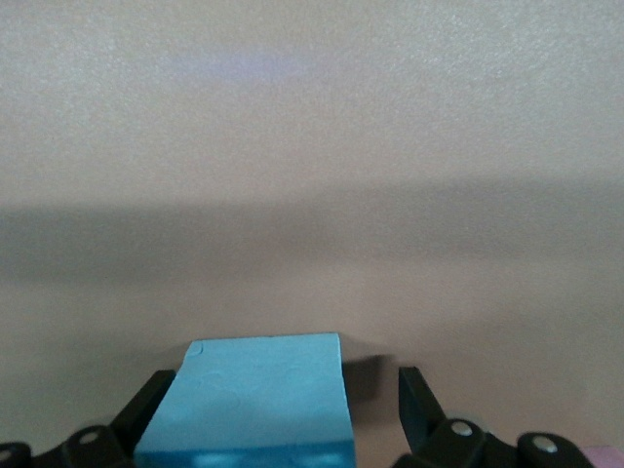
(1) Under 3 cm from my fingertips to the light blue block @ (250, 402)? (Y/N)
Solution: N.
